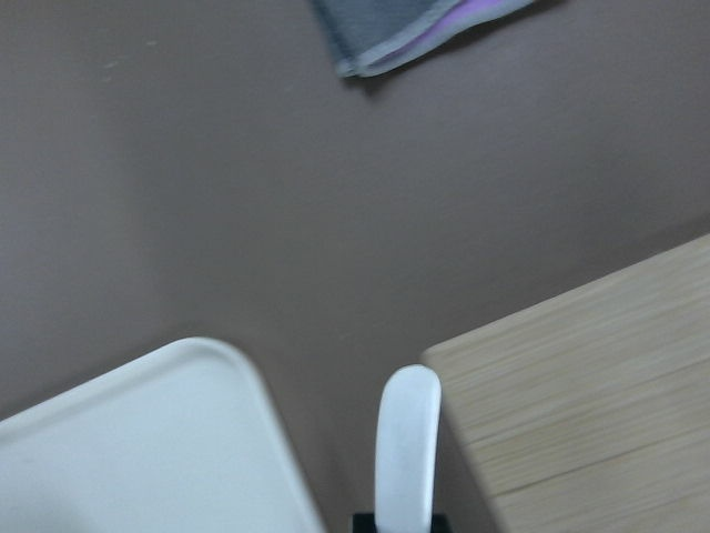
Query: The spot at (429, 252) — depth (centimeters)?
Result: 23.3
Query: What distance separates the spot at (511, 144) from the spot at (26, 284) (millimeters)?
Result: 272
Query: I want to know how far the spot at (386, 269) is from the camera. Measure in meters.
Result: 0.238
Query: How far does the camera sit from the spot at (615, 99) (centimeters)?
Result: 21.6
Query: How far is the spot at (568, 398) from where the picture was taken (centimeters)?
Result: 20.1
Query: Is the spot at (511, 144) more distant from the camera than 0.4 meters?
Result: Nope
